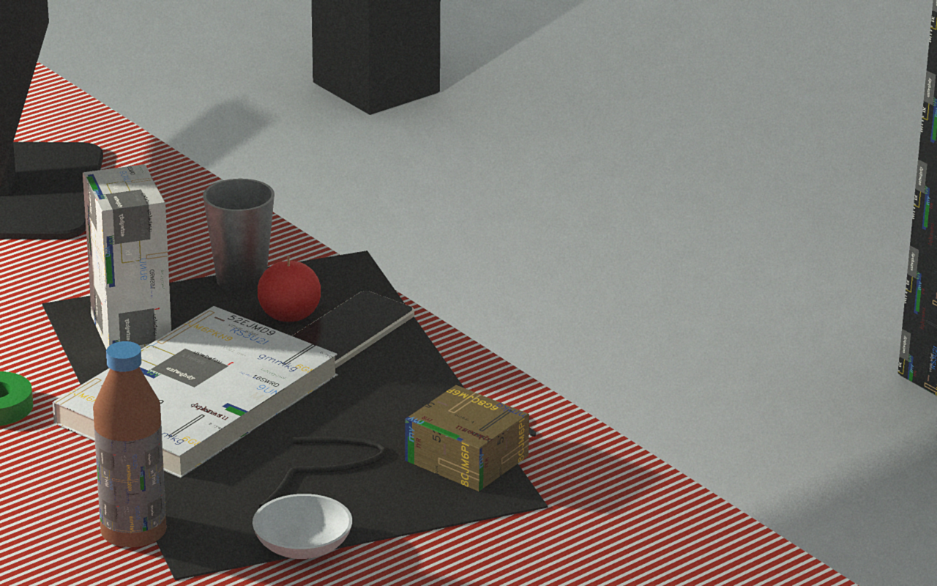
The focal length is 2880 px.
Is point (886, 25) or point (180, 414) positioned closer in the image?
point (180, 414)

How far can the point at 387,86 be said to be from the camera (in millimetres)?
5428

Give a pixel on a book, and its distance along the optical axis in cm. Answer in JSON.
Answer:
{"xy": [212, 384], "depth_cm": 276.3}

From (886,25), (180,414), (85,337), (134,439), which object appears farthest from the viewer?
(886,25)

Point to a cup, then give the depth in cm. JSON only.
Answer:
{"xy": [239, 231], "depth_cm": 293.1}

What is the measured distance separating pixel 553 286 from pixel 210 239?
1934 millimetres

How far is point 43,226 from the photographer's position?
10.104 feet

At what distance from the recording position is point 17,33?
3132mm

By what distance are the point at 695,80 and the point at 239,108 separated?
88.4 centimetres

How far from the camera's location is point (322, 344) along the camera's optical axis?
2.865m

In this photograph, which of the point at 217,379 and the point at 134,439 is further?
the point at 217,379

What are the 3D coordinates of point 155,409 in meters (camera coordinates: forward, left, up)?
(2.516, 0.273, -0.102)

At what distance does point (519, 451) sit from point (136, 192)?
18.19 inches

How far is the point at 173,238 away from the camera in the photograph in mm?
3081

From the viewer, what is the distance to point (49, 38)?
572.9cm

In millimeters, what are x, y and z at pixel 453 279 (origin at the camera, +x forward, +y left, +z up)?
(4873, 25, 23)

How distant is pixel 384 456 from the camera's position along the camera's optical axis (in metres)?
2.699

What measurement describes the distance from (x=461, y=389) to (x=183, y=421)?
0.263m

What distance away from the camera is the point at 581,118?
17.818ft
